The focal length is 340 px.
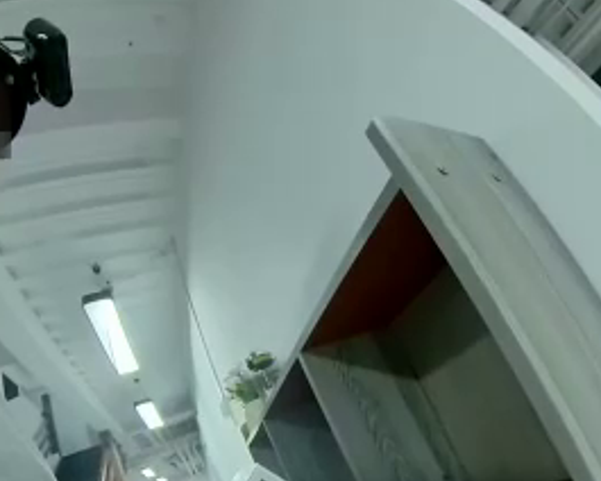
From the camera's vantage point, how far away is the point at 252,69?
0.81 metres

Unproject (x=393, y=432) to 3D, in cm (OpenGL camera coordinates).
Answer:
(9.6, -21.1, -32.9)

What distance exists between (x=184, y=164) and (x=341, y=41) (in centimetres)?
133.2

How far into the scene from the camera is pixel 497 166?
25.9 cm

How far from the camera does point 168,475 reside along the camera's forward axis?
4.54 metres

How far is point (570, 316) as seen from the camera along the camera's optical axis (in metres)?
0.16

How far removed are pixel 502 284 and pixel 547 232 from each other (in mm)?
105

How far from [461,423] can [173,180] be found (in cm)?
205.9

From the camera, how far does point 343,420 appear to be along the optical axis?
330 mm

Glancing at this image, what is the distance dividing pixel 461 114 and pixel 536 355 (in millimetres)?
261

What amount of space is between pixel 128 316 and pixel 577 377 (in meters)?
3.09

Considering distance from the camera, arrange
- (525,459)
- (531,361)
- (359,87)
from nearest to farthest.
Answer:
(531,361), (525,459), (359,87)

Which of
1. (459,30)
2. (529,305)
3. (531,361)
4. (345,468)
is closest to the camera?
(531,361)

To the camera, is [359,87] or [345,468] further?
[345,468]

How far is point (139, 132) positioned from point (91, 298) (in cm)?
103.0

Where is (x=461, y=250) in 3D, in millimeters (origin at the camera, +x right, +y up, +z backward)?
(81, -2, -164)

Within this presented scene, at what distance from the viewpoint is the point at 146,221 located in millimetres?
2214

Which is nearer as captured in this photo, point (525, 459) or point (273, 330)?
point (525, 459)

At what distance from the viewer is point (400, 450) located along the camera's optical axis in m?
0.32

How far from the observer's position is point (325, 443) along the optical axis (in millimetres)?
571

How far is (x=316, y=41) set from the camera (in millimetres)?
555

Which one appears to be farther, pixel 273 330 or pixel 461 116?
pixel 273 330

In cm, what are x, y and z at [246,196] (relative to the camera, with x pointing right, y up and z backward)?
(-13.5, 11.0, -90.7)
